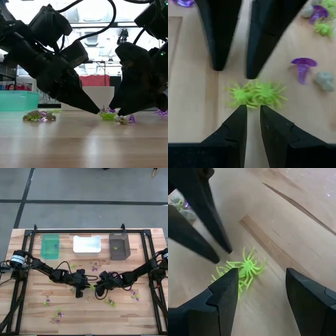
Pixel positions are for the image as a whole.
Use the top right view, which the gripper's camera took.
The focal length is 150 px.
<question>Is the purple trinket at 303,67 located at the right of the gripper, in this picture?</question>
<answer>Yes.</answer>
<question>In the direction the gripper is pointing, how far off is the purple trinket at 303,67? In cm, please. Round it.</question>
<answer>5 centimetres.</answer>
